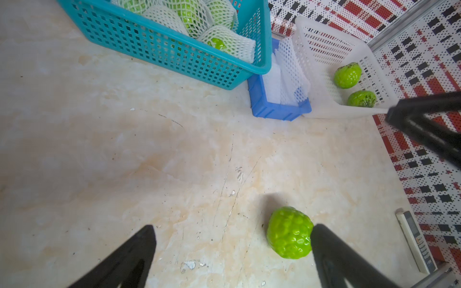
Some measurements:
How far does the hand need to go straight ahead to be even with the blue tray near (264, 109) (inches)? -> The blue tray near (264, 109) is 10.8in ahead.
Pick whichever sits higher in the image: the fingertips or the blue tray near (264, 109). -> In the image, the blue tray near (264, 109) appears higher than the fingertips.
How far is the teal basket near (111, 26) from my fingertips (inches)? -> The gap is 12.4in.
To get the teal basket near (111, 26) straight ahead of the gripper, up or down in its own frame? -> Move the gripper up.
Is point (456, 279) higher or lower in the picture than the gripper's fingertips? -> Point (456, 279) is lower in the picture.
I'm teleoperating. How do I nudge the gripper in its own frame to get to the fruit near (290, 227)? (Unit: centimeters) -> Go 8.8cm right, 13.3cm down and 10.4cm forward.
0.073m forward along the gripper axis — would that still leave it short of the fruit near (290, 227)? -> yes
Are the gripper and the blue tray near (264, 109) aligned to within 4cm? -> no
